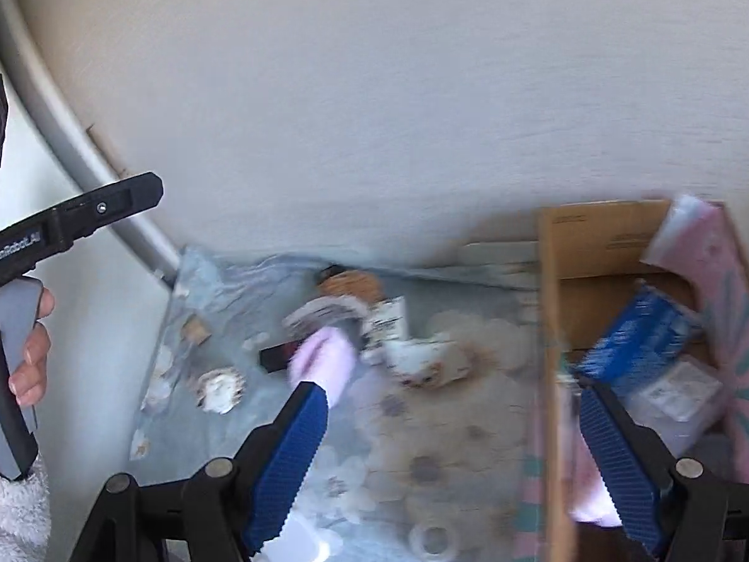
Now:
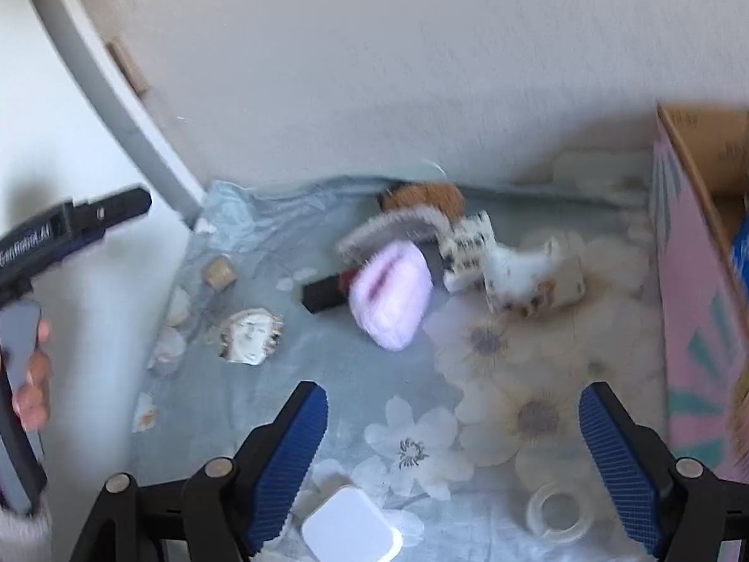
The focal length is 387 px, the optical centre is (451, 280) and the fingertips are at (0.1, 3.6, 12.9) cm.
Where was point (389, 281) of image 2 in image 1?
[320, 356]
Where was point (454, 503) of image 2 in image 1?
[363, 526]
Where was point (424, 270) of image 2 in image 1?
[346, 349]
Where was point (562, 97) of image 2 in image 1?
[464, 197]
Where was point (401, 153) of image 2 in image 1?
[334, 241]
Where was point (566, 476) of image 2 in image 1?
[442, 514]
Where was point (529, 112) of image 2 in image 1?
[436, 210]
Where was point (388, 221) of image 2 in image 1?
[320, 305]
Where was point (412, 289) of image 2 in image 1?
[337, 362]
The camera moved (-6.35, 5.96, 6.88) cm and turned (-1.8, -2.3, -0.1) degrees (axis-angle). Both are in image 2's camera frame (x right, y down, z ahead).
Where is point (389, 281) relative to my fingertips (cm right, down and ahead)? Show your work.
Match in image 1: (320, 356)
Lens distortion: too large to triangulate
Estimated depth ≈ 25.7 cm
Right of the camera = (x - centre x) × depth / focal length = (389 - 451) × 25.7 / 387 = -4.1 cm
Down from the camera = (y - centre y) × depth / focal length = (281 - 280) × 25.7 / 387 = 0.1 cm
Offset = (right, down, depth) - fingertips = (-4.1, 0.1, 25.7) - (0.1, 3.6, 12.9) = (-4.2, -3.5, 12.8) cm
Between the fingers? no
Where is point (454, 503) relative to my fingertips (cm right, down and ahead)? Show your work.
Match in image 1: (363, 526)
Lens distortion: too large to triangulate
Estimated depth ≈ 20.5 cm
Right of the camera ≈ 0.2 cm
Down from the camera ≈ 13.4 cm
Offset = (right, down, depth) - fingertips = (0.2, 13.4, 20.5) - (0.1, 3.6, 12.9) = (0.1, 9.8, 7.6) cm
Between the fingers? no
